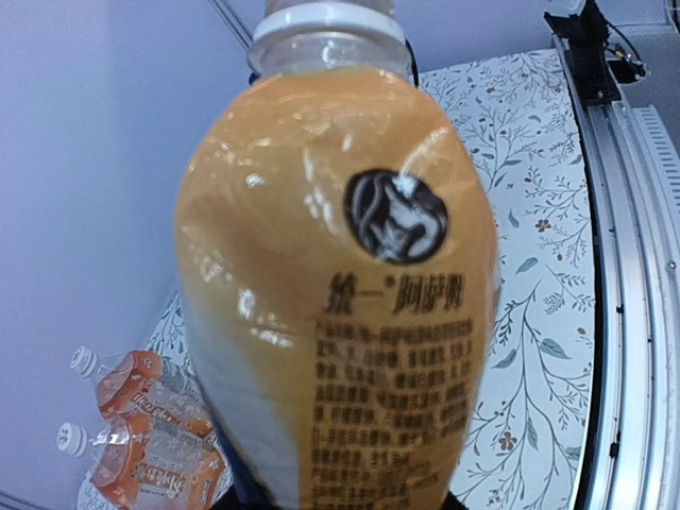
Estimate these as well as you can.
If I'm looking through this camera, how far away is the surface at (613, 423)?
8.5 inches.

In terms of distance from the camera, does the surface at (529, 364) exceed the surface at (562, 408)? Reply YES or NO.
YES.

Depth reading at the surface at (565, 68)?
20.2 inches.

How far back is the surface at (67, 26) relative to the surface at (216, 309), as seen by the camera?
17.5 inches.

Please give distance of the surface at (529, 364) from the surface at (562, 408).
2.1 inches.

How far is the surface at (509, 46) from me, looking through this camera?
26.4 inches.

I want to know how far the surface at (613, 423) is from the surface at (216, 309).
12.9 inches.

